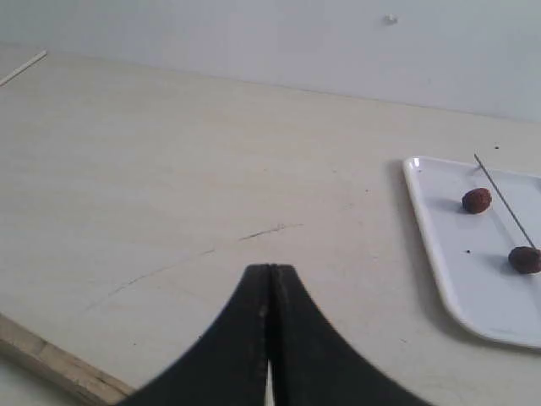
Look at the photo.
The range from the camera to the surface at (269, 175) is 47.1 cm.
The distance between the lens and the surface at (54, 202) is 39.1 cm.
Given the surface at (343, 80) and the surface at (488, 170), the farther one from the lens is the surface at (343, 80).
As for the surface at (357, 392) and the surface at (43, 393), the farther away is the surface at (43, 393).
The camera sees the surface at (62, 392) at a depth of 25.7 cm.
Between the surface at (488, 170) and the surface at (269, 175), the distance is 28.2 cm.
